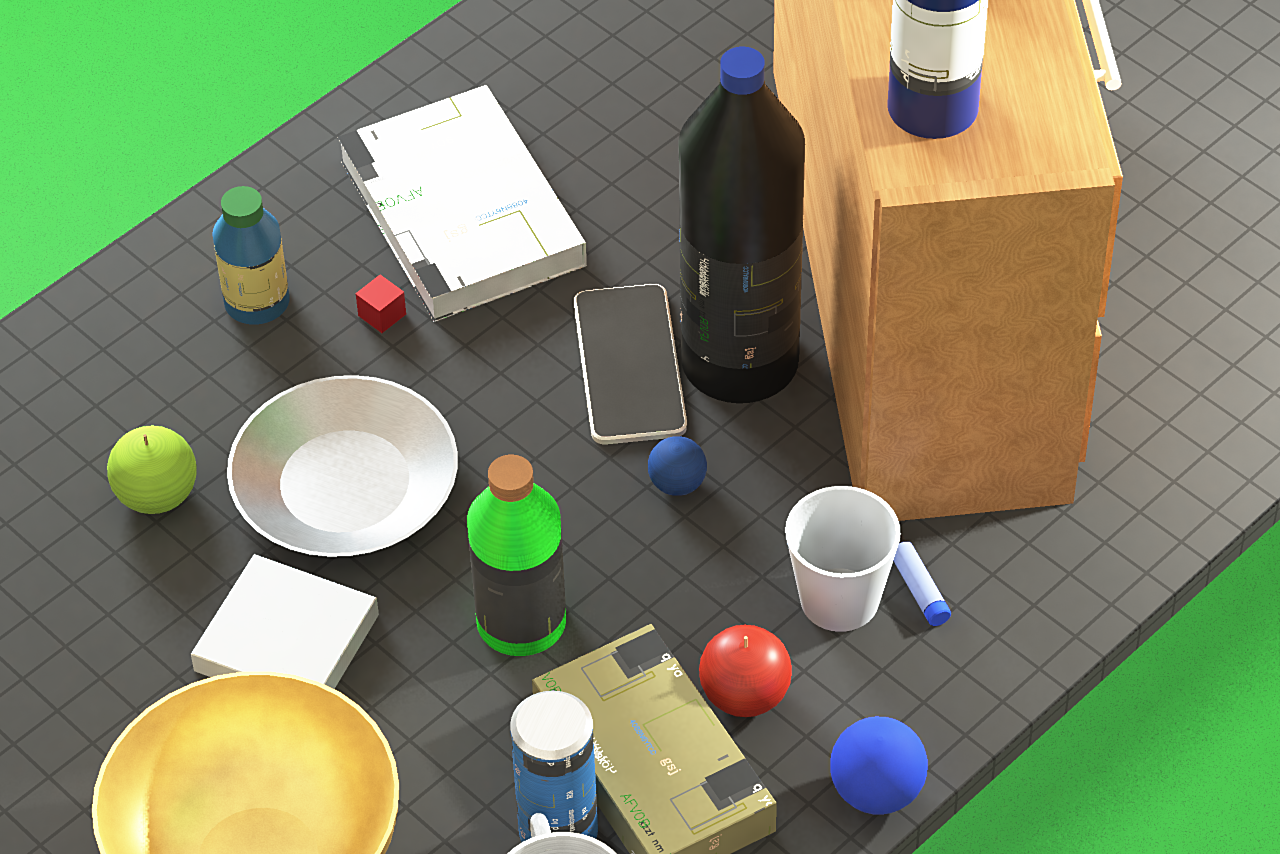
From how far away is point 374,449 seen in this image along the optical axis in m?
2.544

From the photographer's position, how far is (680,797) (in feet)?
7.585

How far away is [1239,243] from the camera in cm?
266.1

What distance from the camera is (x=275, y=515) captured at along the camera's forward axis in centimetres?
249.9

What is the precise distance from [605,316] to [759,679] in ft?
1.242

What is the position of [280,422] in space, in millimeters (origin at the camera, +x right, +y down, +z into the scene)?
(-263, -3, 2547)

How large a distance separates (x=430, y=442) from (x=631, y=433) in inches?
5.78

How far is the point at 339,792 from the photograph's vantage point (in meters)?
2.340

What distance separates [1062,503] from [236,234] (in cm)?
63.4

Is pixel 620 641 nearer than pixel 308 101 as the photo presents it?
Yes

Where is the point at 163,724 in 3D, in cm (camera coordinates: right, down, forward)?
(-31.8, 19.9, 232.6)

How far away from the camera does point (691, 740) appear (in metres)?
2.340

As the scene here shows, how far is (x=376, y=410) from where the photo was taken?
8.386ft

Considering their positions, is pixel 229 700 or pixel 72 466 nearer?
pixel 229 700

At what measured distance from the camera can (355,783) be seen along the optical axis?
2332 mm

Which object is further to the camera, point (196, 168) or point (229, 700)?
point (196, 168)

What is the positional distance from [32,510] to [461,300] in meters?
0.358
